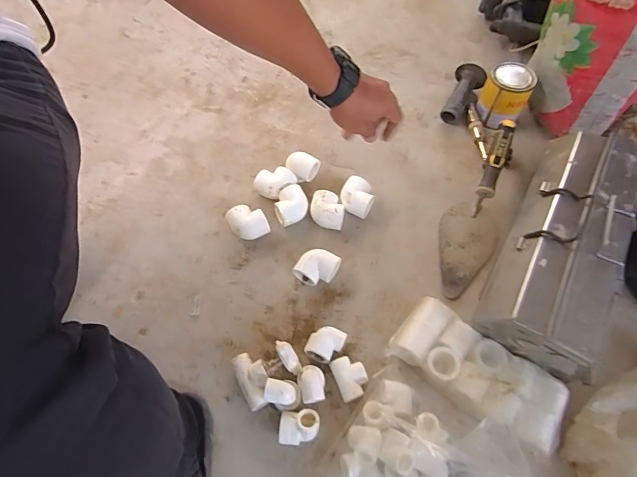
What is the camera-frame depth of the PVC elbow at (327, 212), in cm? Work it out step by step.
Opposite edges: (326, 189), (326, 229)
True size across the view ~ 6.8 cm
Apparent size = 229 - 189 = 40 px
Focal length ~ 420 px
Depth = focal length * true size / apparent size = 420 * 6.8 / 40 = 71.4 cm
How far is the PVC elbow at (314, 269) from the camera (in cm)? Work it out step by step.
Opposite edges: (292, 268), (339, 268)
True size across the view ~ 7.4 cm
Apparent size = 339 - 292 = 47 px
Depth = focal length * true size / apparent size = 420 * 7.4 / 47 = 66.1 cm
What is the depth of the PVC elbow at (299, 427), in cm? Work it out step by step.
Opposite edges: (278, 427), (319, 427)
True size across the view ~ 5.4 cm
Apparent size = 319 - 278 = 41 px
Depth = focal length * true size / apparent size = 420 * 5.4 / 41 = 55.3 cm
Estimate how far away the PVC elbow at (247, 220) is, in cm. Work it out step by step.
Opposite edges: (226, 223), (268, 223)
True size across the view ~ 7.0 cm
Apparent size = 268 - 226 = 42 px
Depth = focal length * true size / apparent size = 420 * 7.0 / 42 = 70.0 cm
